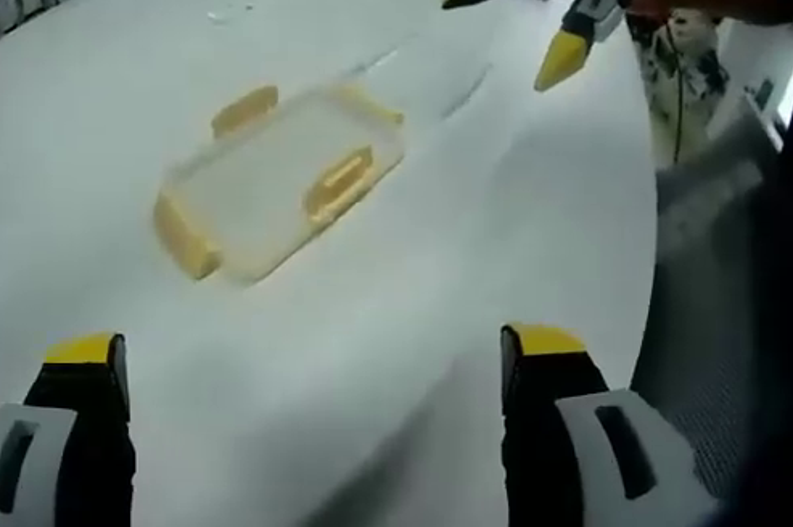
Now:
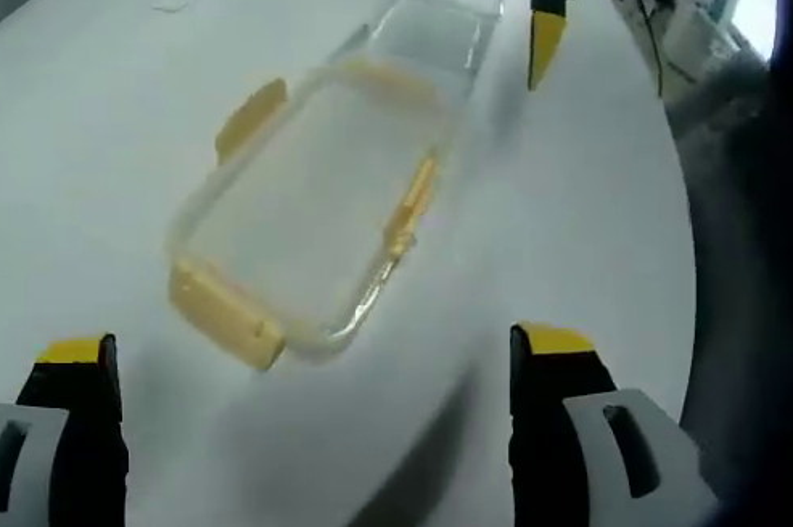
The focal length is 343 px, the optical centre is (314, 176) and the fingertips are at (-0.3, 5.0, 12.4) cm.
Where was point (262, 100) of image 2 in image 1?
[256, 100]
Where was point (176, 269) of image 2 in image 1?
[161, 198]
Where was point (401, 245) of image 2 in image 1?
[323, 216]
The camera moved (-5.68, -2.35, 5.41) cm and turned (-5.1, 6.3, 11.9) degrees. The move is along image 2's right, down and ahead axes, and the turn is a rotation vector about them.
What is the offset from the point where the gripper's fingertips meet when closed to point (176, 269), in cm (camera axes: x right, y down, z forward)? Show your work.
Same point in image 1: (161, 198)
Lens distortion: small
Corrected for the turn = (161, 198) rotated by (5.1, -6.3, -11.9) degrees = (120, 205)
Disparity in y = 205 - 269 = -64 px
Pixels from centre = 205 - 176 = 29 px
Depth = (focal length × move down - pixels from centre × move ahead) / disparity = (343 × (-2.35) - 29 × 5.41) / (-64) = (-806.05 - 156.89) / (-64) = -962.94 / (-64) = 15.0 cm
Right of the camera ≈ -6.6 cm
Down from the camera ≈ 4.4 cm
Offset = (right, down, depth) - fingertips = (-6.6, 4.4, 15.0) - (-0.3, 5.0, 12.4) = (-6.3, -0.6, 2.6) cm
Is that point where the fingertips would close? no
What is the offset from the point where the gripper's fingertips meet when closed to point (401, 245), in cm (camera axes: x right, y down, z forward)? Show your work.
Same point in image 1: (323, 216)
Lens distortion: small
Corrected for the turn = (323, 216) rotated by (5.1, -6.3, -11.9) degrees = (290, 187)
Disparity in x = 290 - 401 = -111 px
Pixels from centre = 290 - 314 = -24 px
Depth = (focal length × move right - pixels from centre × move ahead) / disparity = (343 × (-5.68) - (-24) × 5.41) / (-111) = (-1948.24 - (-129.84)) / (-111) = -1818.4 / (-111) = 16.4 cm
Right of the camera ≈ 4.3 cm
Down from the camera ≈ 3.4 cm
Offset = (right, down, depth) - fingertips = (4.3, 3.4, 16.4) - (-0.3, 5.0, 12.4) = (4.6, -1.6, 4.0) cm
Is that point where the fingertips would close? no
